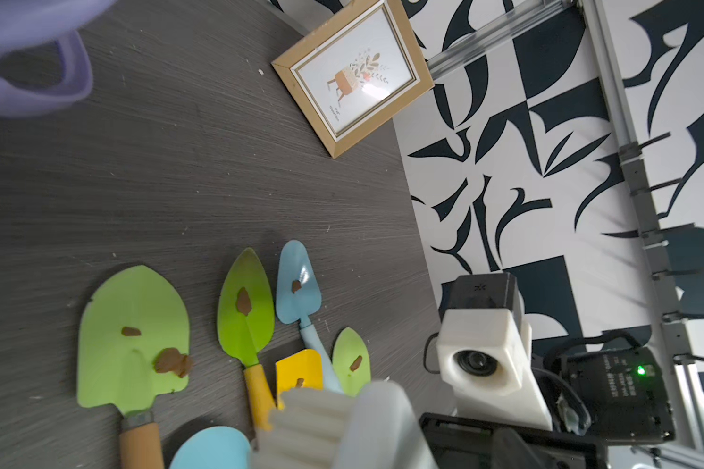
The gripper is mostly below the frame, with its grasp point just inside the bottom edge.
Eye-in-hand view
Q1. The green hand trowel at <135, 326> sideways from the fingers: how far (centimetres)?
A1. 20.0 cm to the left

Q2. how far ahead of the gripper tips is the green hand trowel at <135, 326> along its axis
Answer in centimetres.
A2. 13.5 cm

